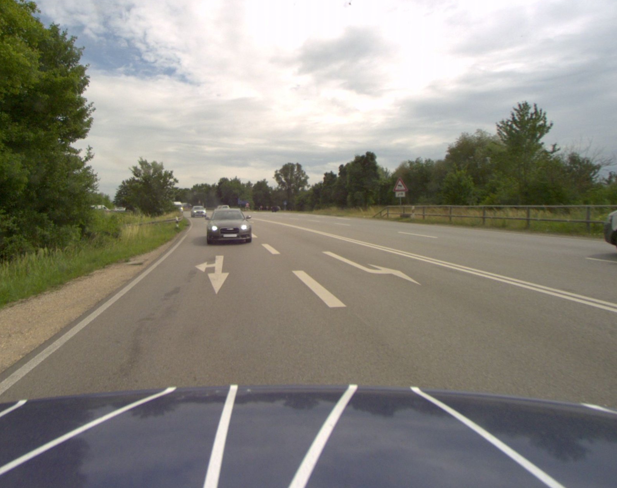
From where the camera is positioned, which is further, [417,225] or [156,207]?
[156,207]

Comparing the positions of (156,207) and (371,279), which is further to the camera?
(156,207)

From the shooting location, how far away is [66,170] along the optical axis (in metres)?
10.4

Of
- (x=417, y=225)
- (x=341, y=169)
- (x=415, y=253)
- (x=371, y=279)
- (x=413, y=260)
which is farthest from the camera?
(x=341, y=169)

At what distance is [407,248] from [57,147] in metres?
12.8

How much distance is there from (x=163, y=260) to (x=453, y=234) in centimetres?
1372

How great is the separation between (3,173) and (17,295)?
3.47 metres

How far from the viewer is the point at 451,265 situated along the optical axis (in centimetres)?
993

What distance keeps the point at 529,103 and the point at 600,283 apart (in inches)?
1133

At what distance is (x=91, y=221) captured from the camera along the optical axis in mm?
12128

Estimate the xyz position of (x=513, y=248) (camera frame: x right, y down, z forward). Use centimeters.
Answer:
(630, 7, 1303)

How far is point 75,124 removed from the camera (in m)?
11.8

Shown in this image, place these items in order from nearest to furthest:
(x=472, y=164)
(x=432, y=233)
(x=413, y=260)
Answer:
(x=413, y=260)
(x=432, y=233)
(x=472, y=164)

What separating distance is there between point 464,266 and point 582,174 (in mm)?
25329

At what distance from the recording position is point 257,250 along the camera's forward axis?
13.1 m

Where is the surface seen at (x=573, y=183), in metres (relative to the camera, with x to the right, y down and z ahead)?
(18.41, -4.56, 29.74)

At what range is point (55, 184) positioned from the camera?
32.5 feet

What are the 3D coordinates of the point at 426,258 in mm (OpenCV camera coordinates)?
(3209, 342, 11215)

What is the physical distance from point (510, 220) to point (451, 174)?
84.1 feet

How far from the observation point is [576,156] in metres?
34.5

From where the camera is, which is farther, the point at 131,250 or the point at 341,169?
the point at 341,169

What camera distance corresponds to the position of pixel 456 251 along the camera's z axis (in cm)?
1252

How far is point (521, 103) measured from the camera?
104ft
